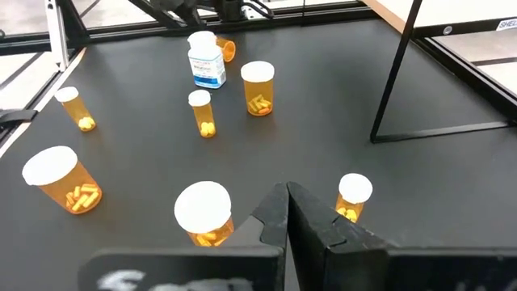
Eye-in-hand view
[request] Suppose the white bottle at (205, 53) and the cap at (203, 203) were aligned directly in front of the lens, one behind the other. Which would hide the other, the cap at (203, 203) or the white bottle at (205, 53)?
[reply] The cap
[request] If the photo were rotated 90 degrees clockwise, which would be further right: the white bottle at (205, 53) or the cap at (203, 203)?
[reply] The white bottle
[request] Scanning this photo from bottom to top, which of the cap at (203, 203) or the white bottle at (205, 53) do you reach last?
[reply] The white bottle
